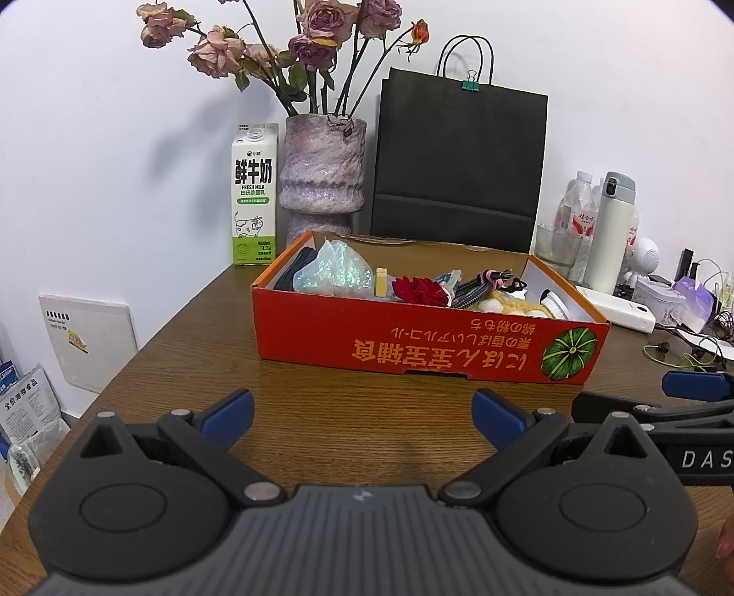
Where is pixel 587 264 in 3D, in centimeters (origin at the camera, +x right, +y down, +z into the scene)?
(39.3, -7.4, 50.9)

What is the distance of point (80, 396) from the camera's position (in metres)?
0.849

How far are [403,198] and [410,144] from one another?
0.272ft

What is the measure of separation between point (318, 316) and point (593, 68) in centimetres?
72.5

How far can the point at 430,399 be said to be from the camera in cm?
26.9

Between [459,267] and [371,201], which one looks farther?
[371,201]

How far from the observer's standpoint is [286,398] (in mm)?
259

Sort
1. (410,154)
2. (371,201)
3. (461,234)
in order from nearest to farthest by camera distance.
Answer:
(410,154), (461,234), (371,201)

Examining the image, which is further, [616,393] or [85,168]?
[85,168]

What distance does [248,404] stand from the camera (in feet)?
0.453

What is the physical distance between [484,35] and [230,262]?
26.24 inches

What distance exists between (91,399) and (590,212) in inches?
57.48

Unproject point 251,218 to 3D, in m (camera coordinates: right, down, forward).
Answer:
(-0.179, -0.140, 0.512)

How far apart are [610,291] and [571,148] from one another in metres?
0.288

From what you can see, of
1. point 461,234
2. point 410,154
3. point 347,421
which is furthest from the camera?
point 461,234

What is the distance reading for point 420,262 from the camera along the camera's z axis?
0.484 metres

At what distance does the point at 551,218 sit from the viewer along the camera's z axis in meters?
0.595

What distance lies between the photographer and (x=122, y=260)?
2.147ft

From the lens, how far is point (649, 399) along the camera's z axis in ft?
0.874

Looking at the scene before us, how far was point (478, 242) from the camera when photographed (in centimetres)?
50.3

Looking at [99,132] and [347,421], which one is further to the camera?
[99,132]

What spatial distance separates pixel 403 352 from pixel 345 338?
50mm

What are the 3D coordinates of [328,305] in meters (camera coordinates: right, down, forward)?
(-0.028, -0.001, 0.268)
